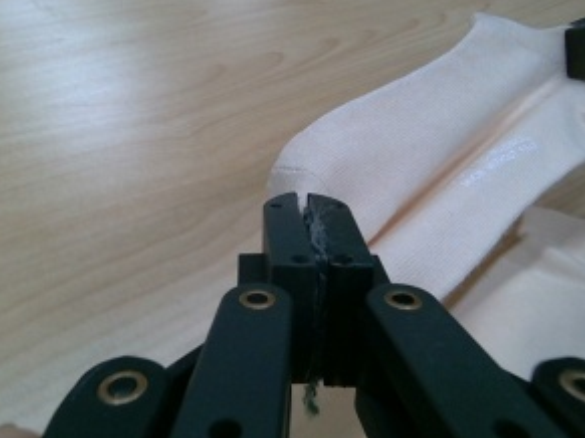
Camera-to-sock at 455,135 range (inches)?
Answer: 6.0 inches
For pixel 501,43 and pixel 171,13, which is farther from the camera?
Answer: pixel 171,13
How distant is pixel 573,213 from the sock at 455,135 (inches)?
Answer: 4.9 inches
